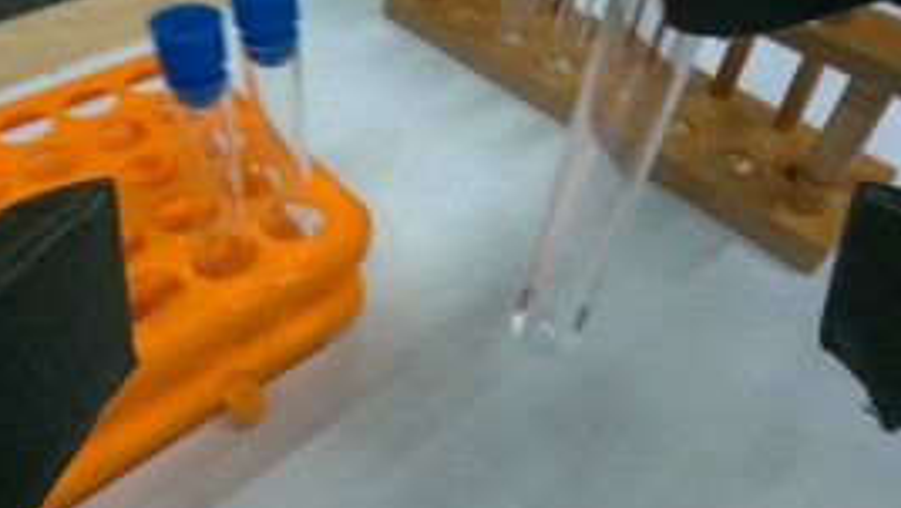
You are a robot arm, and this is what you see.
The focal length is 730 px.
Operator: Work out how far the blue-capped test tube at (206, 210) is from the camera's viewpoint. Report lengths in centimetres. Roughly is fine. Use a full sentence.
Robot: The distance between the lens and the blue-capped test tube at (206, 210) is 19 centimetres.
Operator: Work out which of the blue cap at (186, 25) and the light wooden test-tube rack is closer to the camera. Use a full sentence.
Robot: Measured from the camera, the closer of the blue cap at (186, 25) and the light wooden test-tube rack is the blue cap.
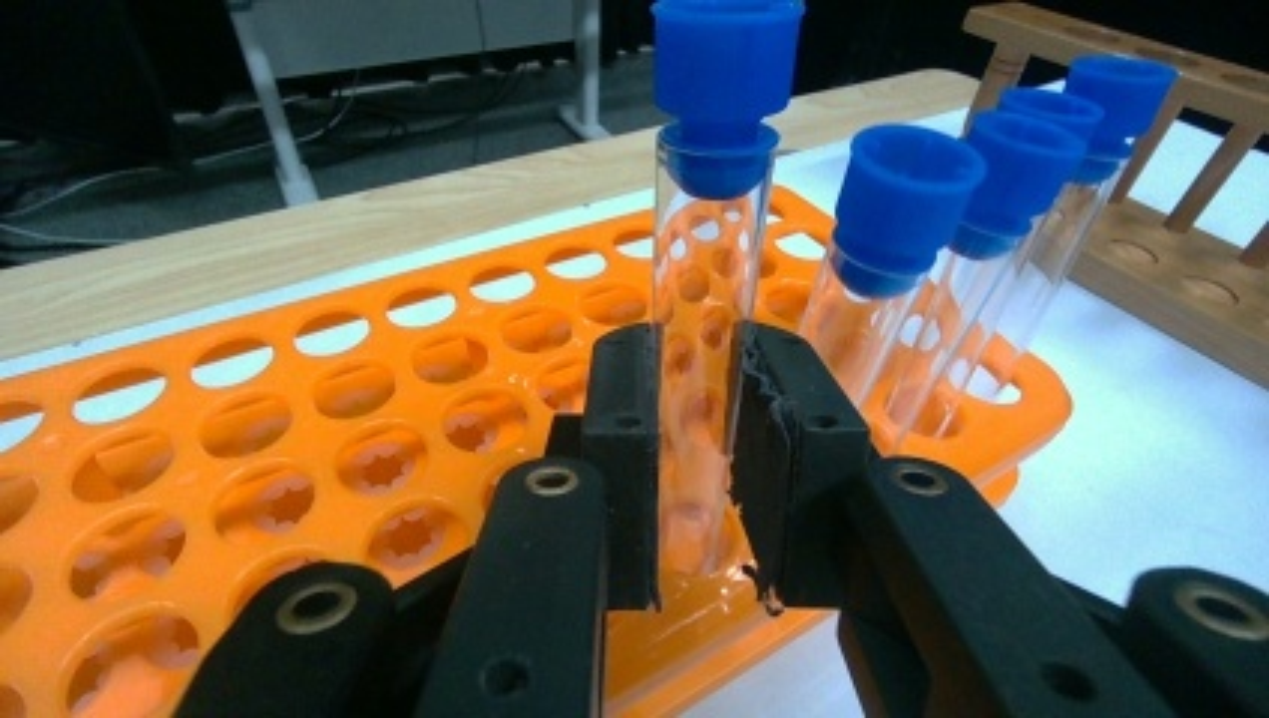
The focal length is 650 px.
Operator: Work out how far the blue cap at (914, 172) is from the camera's viewpoint. Report lengths in centimetres. Roughly is fine. Use a full sentence.
Robot: The distance between the lens and the blue cap at (914, 172) is 8 centimetres.
Operator: Work out which of the orange rack at (297, 435) and the light wooden test-tube rack at (1165, 270) is closer to the camera. Use a full sentence.
Robot: Measured from the camera, the closer of the orange rack at (297, 435) and the light wooden test-tube rack at (1165, 270) is the orange rack.
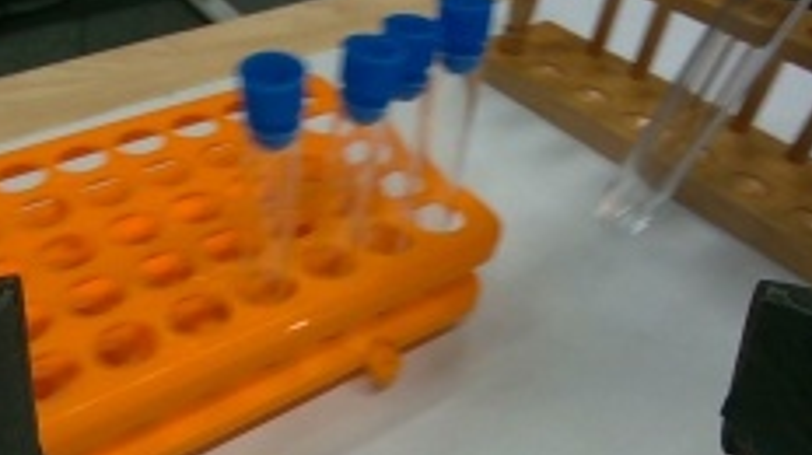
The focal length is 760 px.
Operator: Work out how far the orange rack is from the camera's viewpoint. Report lengths in centimetres. Roughly is fine. Use a full sentence.
Robot: The distance between the lens and the orange rack is 25 centimetres.
